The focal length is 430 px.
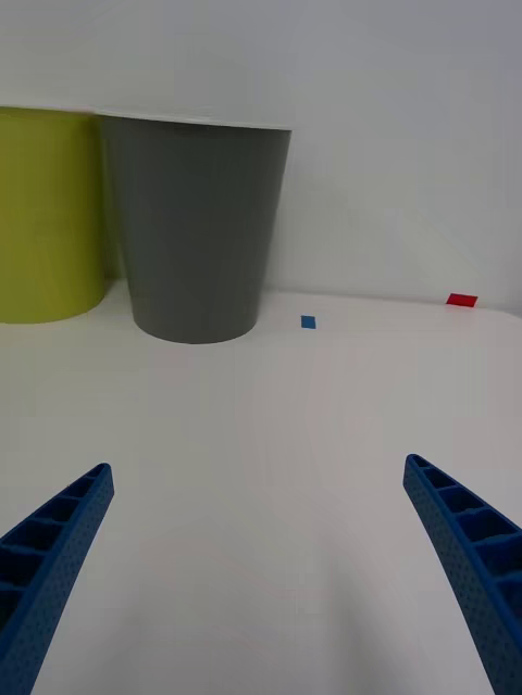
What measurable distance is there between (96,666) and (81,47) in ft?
2.029

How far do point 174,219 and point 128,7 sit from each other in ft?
0.951

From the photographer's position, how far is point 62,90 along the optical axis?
53.4 centimetres

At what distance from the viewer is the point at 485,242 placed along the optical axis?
2.043 ft

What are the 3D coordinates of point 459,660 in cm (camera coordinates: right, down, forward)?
(10.5, 16.0, 21.8)

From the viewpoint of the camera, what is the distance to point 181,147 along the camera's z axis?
37.3 cm

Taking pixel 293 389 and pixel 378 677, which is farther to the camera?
pixel 293 389

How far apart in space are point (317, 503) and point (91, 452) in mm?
174

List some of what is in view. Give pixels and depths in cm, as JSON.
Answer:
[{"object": "light green bin", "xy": [49, 217], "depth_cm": 45.5}, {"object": "gray bin", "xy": [201, 234], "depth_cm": 42.5}]

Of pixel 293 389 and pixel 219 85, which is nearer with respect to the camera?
pixel 293 389

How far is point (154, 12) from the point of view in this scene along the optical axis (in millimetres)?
491

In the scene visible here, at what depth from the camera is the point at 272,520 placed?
0.286 m

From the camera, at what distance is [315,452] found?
0.350 meters

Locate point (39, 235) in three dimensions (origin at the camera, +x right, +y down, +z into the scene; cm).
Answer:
(-23.4, -12.5, 45.8)

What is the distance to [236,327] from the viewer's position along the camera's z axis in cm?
51.1

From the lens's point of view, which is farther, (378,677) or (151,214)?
(151,214)

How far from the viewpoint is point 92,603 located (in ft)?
0.750

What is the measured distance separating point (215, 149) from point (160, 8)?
25.6 cm
